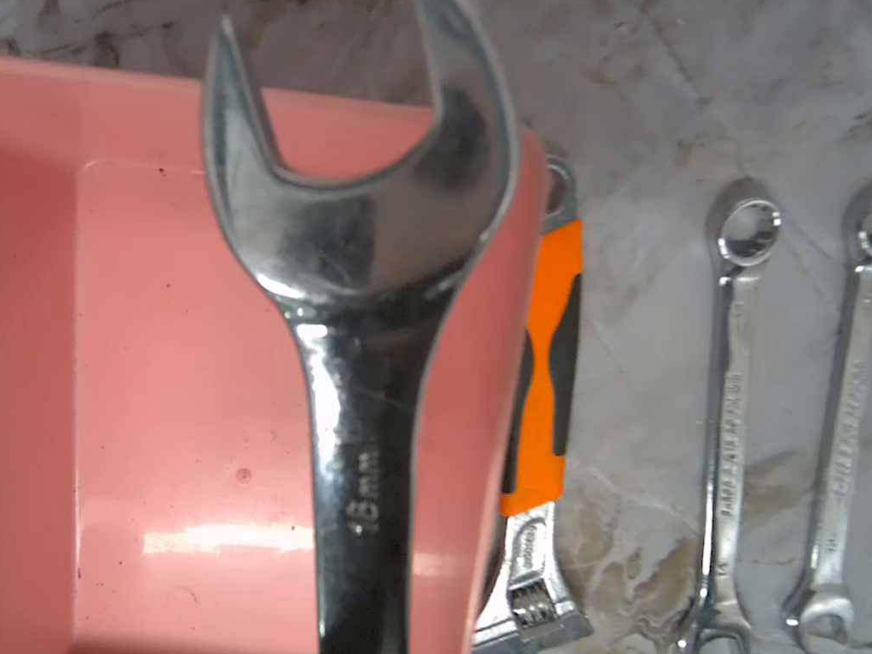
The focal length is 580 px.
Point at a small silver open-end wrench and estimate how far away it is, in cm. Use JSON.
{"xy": [743, 225], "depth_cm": 20.9}
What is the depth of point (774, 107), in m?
0.201
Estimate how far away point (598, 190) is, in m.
0.208
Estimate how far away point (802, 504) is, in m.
0.229
